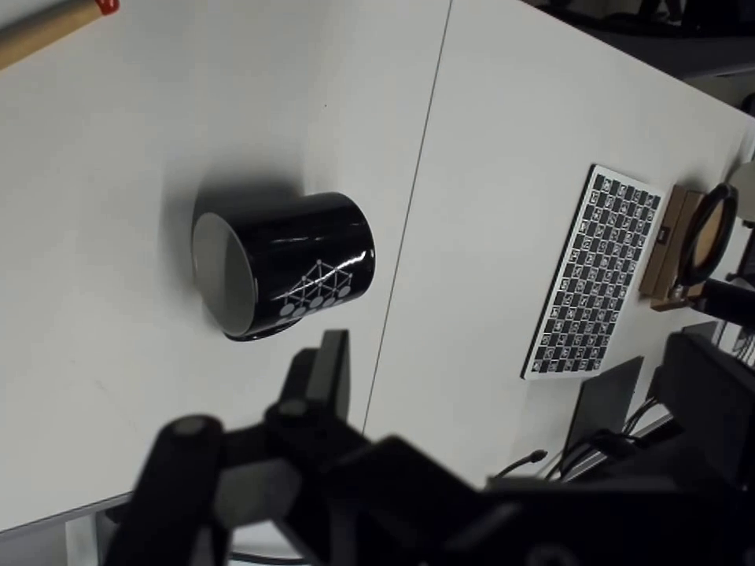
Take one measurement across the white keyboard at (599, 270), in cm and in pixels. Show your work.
Physical size ≈ 29.5 cm
Endpoints: (564, 376), (631, 178)
Size in pixels = √((631 - 564)² + (376 - 178)²) = 209 px
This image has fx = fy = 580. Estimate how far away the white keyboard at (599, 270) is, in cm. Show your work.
Depth = focal length · physical size / size in pixels = 580 · 29.5 / 209 = 81.9 cm
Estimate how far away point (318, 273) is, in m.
0.360
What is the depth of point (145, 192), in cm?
35.3
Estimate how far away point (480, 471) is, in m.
0.782
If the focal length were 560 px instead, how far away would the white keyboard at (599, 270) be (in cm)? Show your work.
Depth = focal length · physical size / size in pixels = 560 · 29.5 / 209 = 79.0 cm
